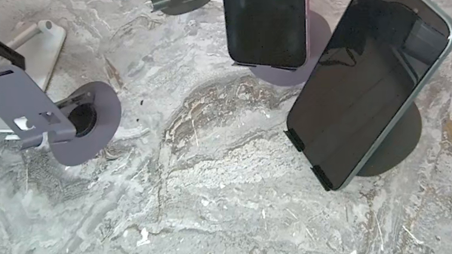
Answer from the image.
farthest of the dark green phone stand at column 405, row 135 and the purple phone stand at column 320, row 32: The purple phone stand.
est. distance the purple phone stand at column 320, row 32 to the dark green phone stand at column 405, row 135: 0.124 m.
